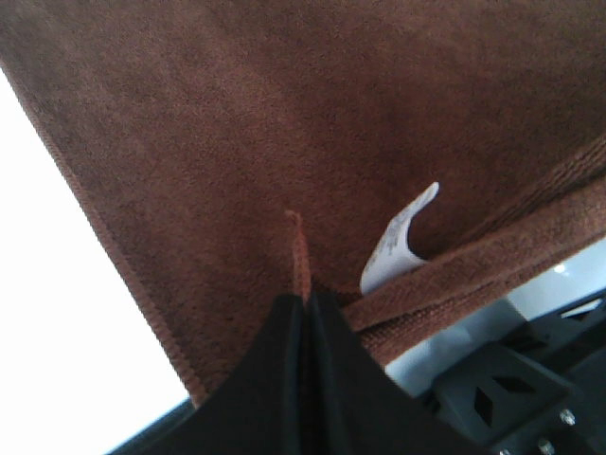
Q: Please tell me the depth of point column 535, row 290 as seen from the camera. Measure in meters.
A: 0.504 meters.
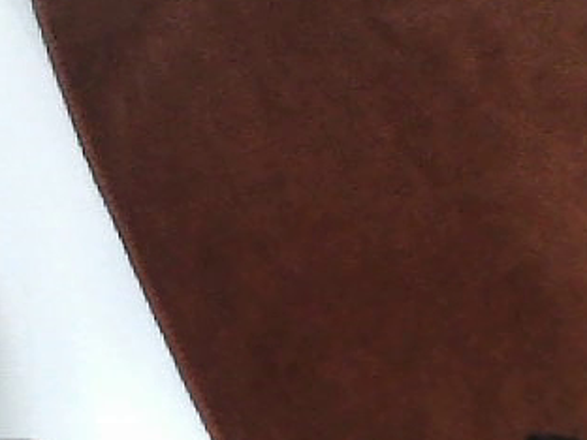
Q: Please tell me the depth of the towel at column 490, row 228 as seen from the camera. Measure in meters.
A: 0.330 meters.
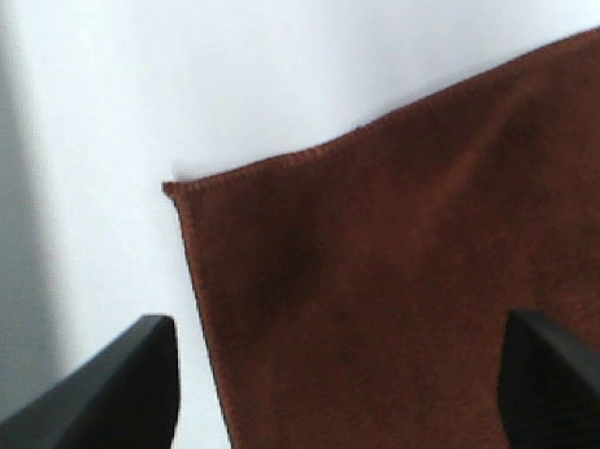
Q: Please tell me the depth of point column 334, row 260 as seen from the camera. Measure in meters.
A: 0.226 meters.
